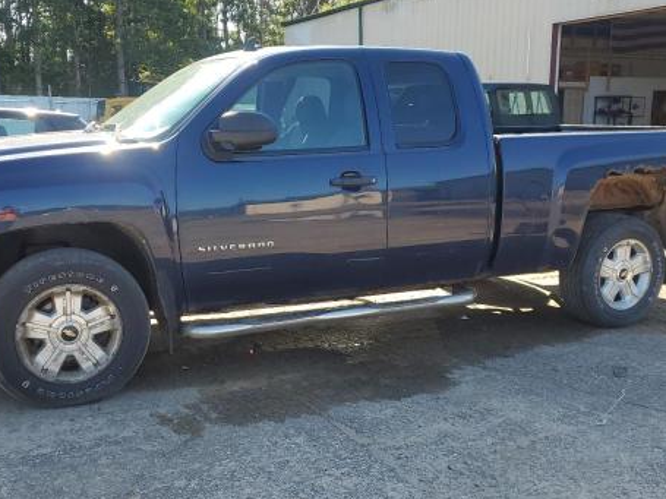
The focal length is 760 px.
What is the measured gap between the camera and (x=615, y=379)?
4781mm

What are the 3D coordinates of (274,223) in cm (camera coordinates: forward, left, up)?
(438, 34, 15)

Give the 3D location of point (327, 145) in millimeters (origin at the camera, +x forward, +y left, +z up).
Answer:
(4610, 38, 629)

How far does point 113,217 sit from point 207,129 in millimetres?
732

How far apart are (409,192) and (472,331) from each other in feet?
5.10

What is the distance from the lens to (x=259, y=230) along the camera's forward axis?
4.35 meters

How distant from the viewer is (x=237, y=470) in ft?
11.2

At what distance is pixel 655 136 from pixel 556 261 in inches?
50.2

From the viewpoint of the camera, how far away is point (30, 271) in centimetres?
390

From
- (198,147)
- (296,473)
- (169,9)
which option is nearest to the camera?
(296,473)

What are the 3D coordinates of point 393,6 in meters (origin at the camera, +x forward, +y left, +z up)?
(25.30, -1.95, 7.99)

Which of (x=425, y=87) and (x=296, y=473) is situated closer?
(x=296, y=473)

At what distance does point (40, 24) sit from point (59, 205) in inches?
1892

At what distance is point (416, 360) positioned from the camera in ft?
16.6

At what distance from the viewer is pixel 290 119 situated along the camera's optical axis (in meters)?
4.60

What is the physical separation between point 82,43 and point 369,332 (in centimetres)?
4947

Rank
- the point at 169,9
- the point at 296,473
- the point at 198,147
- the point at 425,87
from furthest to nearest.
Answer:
the point at 169,9
the point at 425,87
the point at 198,147
the point at 296,473

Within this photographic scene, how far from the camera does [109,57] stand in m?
52.1

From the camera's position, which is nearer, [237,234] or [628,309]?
[237,234]

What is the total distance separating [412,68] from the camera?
5.01 meters

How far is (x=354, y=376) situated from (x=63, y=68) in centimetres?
5028

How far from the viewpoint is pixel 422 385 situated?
459 centimetres
